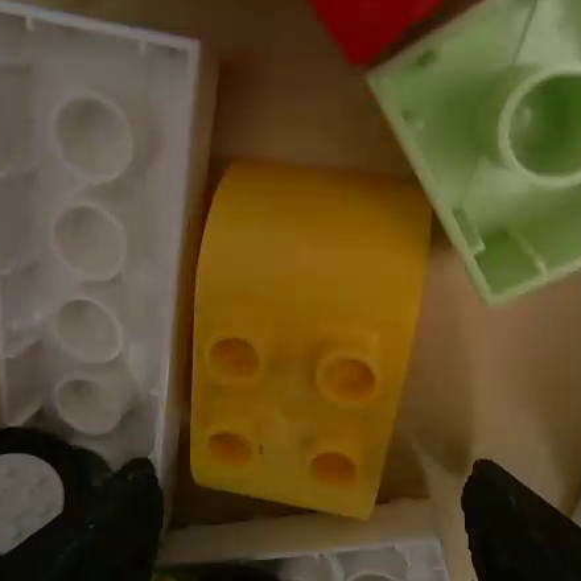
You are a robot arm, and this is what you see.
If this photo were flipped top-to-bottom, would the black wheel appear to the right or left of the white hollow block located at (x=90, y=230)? Left
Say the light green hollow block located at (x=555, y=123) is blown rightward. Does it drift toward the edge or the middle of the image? The edge
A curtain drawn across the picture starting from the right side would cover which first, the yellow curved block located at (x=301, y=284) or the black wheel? The yellow curved block
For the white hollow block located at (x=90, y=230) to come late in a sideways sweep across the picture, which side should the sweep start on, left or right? Right
